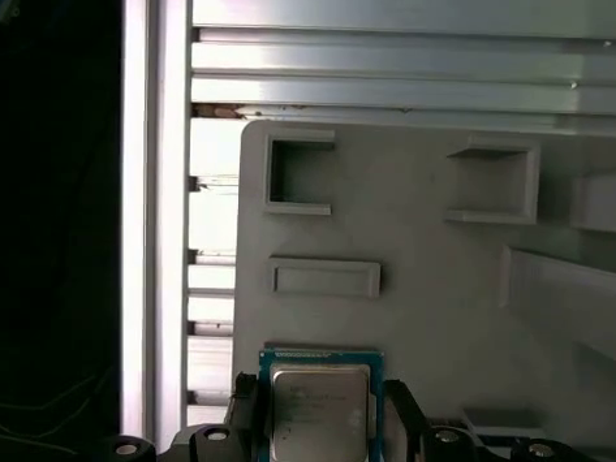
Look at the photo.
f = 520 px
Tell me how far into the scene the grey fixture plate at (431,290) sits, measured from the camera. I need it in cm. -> 27.5 cm
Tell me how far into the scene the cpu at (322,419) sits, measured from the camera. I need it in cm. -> 15.4 cm
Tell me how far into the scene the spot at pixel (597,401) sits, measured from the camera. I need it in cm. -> 28.0 cm
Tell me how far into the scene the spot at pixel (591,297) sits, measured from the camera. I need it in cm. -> 18.5 cm
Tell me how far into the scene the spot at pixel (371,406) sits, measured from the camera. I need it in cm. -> 15.5 cm
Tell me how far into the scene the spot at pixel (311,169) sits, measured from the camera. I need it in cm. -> 27.2 cm
